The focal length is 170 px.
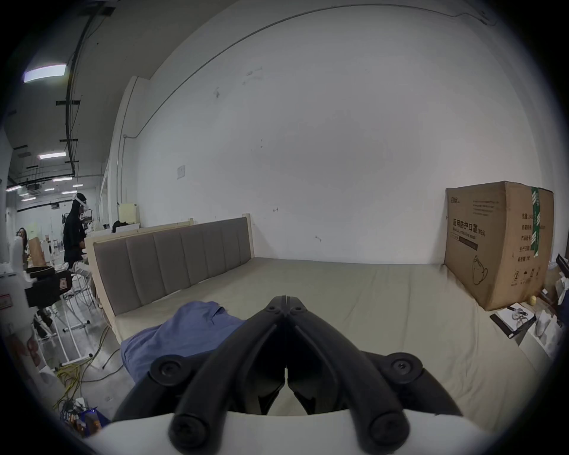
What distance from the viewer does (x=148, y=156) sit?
2.412 meters

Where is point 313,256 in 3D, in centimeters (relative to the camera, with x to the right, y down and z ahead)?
(21.8, 21.4, 124.0)

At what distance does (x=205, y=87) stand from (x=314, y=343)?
2.603 meters

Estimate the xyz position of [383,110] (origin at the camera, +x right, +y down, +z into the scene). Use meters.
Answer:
(0.681, -0.813, 0.846)

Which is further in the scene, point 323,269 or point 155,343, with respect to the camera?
point 323,269

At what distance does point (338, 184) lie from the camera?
1086 millimetres

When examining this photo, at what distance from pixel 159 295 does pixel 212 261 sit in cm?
42.6

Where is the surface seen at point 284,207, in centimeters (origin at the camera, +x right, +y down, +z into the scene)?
(-0.2, -15.4, 129.3)

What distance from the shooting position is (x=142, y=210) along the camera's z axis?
2.740 m

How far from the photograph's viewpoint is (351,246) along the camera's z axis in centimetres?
110.4

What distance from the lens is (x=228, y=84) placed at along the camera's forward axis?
54.13 inches

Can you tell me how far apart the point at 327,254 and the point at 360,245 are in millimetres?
255

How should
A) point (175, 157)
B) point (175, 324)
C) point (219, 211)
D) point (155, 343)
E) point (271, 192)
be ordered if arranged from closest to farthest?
1. point (155, 343)
2. point (175, 324)
3. point (271, 192)
4. point (219, 211)
5. point (175, 157)

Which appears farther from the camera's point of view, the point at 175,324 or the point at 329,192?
the point at 329,192

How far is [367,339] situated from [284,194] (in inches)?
42.96

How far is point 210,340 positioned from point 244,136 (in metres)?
1.519

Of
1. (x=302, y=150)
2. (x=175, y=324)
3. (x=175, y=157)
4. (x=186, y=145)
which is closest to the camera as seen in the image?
(x=175, y=324)

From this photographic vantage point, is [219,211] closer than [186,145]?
Yes

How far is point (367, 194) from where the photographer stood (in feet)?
3.315

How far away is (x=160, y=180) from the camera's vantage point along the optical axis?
2.189 meters

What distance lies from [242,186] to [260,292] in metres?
0.973

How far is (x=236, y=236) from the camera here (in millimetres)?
1265

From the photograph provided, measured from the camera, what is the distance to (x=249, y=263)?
128.1 cm
